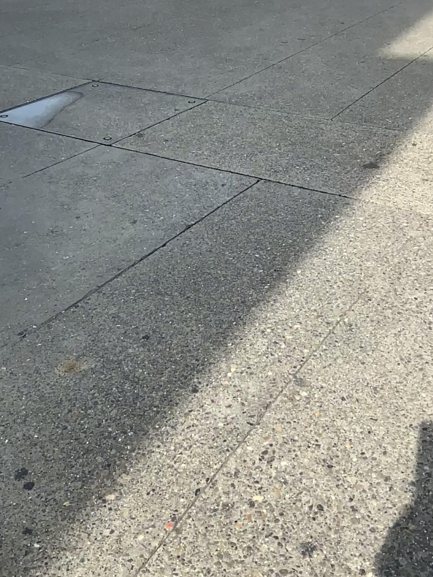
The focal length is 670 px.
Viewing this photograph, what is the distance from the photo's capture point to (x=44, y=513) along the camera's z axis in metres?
1.85

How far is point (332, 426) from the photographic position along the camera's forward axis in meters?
2.09

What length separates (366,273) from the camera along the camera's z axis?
2883 mm

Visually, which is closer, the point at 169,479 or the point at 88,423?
the point at 169,479

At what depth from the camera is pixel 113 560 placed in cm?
172

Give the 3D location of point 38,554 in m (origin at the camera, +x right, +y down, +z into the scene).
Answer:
(-0.45, 0.68, 1.74)

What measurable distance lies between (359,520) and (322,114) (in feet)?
12.0

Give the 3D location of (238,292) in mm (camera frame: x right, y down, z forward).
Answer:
(92, 16, 2784)

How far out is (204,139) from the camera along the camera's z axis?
445 centimetres

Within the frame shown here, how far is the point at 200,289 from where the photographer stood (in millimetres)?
2813

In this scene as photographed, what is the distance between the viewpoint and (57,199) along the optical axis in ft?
12.0

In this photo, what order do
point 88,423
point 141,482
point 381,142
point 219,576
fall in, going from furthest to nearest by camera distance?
point 381,142
point 88,423
point 141,482
point 219,576

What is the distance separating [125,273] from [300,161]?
1638 mm

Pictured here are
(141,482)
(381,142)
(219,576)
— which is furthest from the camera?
(381,142)

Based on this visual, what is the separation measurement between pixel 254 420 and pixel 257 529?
0.41m

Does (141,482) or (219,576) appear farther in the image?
(141,482)

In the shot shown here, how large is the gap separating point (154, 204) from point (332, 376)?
1.65 meters

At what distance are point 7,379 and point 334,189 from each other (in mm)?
2137

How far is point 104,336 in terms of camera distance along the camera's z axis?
2.54 m

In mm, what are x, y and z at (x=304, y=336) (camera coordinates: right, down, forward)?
(329, 179, 2504)

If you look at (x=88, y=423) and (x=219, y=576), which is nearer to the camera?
(x=219, y=576)

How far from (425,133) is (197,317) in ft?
8.67

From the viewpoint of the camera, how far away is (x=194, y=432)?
6.87 ft
